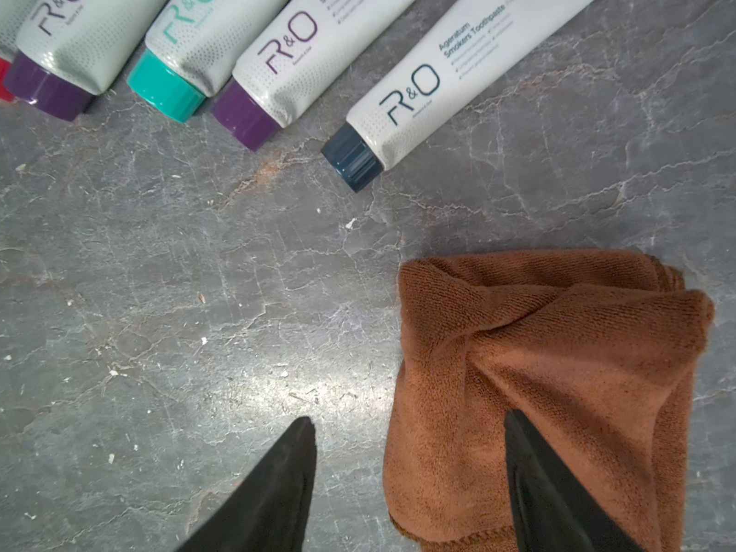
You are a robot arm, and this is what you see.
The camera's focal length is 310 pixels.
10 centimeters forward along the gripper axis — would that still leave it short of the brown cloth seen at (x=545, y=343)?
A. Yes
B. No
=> B.
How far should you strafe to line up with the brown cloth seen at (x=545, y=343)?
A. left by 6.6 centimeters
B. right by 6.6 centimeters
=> B.
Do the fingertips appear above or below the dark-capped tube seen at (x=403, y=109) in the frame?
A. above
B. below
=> B.
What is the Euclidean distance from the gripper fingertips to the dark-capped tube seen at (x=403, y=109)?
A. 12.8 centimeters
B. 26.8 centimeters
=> A.
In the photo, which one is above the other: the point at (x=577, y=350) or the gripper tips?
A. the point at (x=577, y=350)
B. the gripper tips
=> A.
